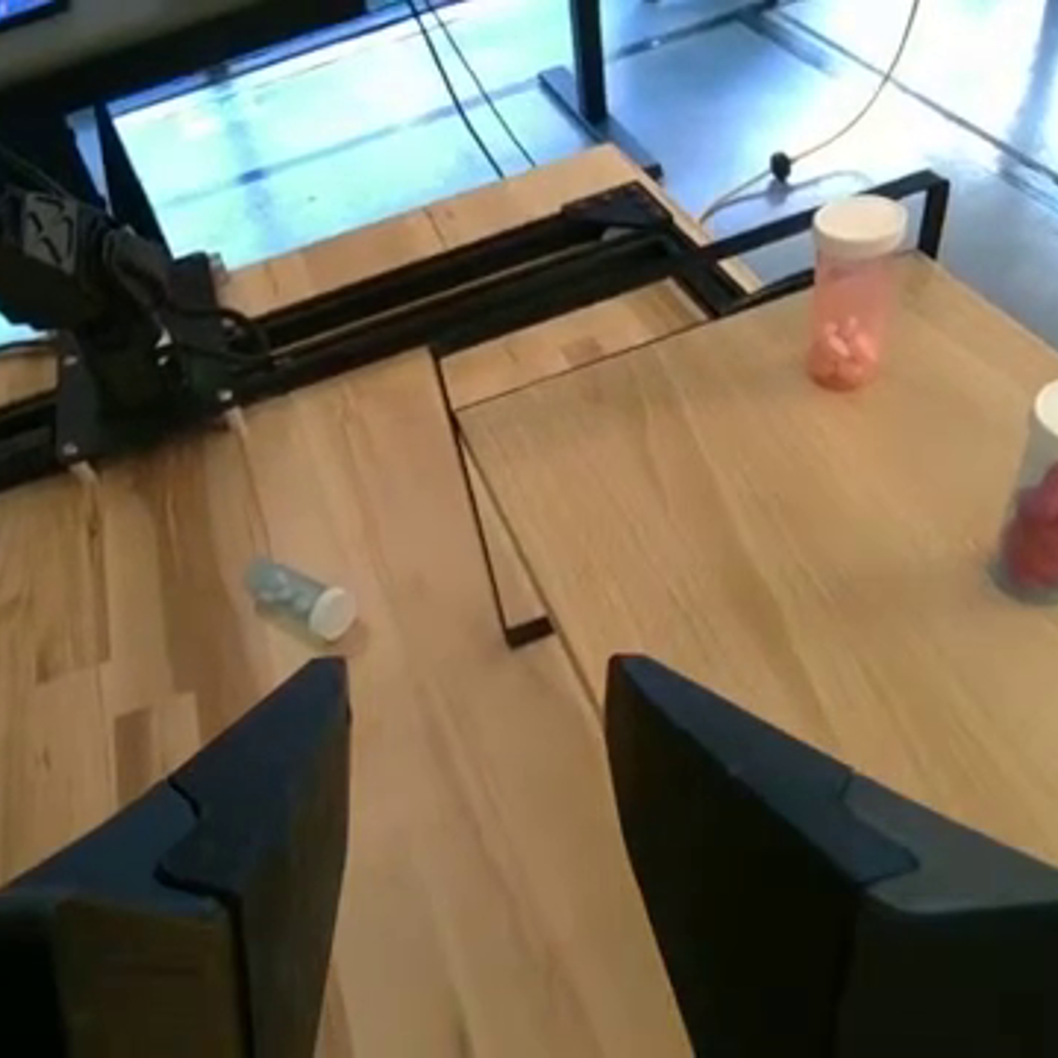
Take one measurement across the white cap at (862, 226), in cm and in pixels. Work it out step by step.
Actual span ~ 2.7 cm
Edges: (815, 226), (906, 226)
Span in pixels = 906 - 815 = 91 px
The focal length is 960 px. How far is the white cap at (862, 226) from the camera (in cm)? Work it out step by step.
Depth = focal length * actual span / span in pixels = 960 * 2.7 / 91 = 28.5 cm
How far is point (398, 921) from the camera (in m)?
0.386
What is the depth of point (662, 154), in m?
2.365
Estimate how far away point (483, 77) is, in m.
2.904
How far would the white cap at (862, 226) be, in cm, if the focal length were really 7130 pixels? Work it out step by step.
Depth = focal length * actual span / span in pixels = 7130 * 2.7 / 91 = 211.5 cm
